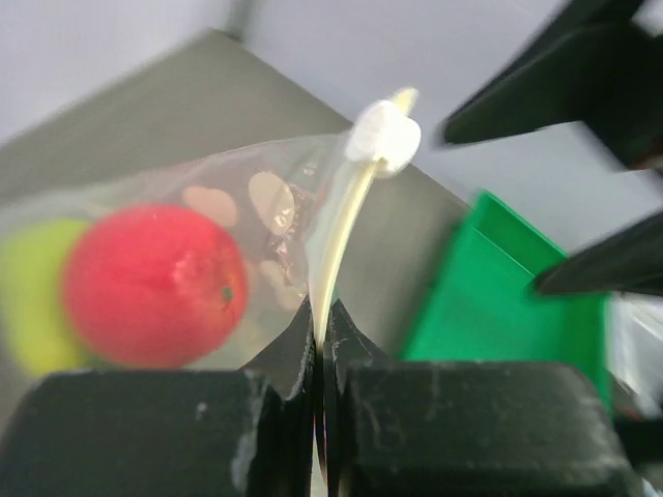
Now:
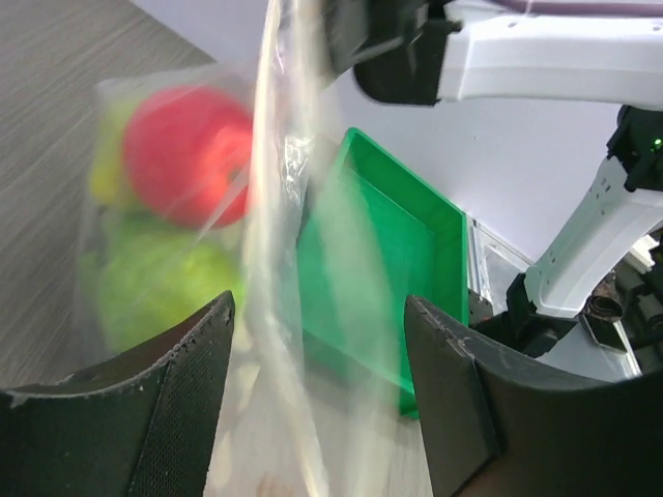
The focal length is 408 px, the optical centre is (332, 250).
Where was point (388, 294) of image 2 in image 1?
hidden
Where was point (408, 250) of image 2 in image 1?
[539, 326]
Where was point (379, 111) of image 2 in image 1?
[516, 172]
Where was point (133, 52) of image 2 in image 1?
[282, 123]
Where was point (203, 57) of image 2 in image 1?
[342, 121]
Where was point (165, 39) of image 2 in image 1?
[310, 107]
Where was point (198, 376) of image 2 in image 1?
on the gripper
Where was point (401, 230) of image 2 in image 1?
[532, 303]
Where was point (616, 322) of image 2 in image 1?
out of view
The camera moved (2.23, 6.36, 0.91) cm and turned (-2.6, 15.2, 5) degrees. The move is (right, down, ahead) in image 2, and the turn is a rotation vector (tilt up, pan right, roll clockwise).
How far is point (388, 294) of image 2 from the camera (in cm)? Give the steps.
In image 1: hidden, so can't triangulate
Estimated depth ~ 55.6 cm
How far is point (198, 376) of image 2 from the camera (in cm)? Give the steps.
In image 1: it moves with the camera, so can't triangulate
Estimated depth ~ 10.4 cm
